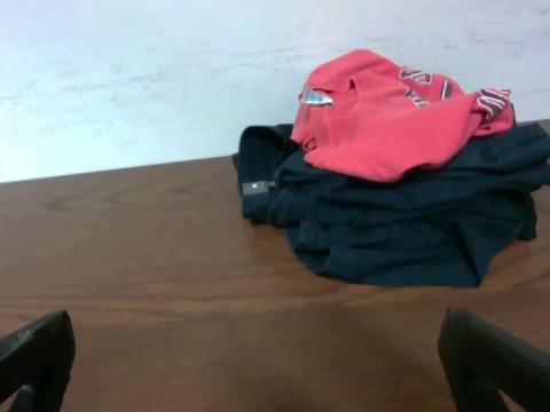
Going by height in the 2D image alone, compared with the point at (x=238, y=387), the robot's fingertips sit higher.
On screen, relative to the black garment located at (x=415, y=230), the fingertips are lower.
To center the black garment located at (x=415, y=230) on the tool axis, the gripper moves 6.0 inches right and 3.8 inches down.
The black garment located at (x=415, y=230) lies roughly 11.8 inches from the fingertips.
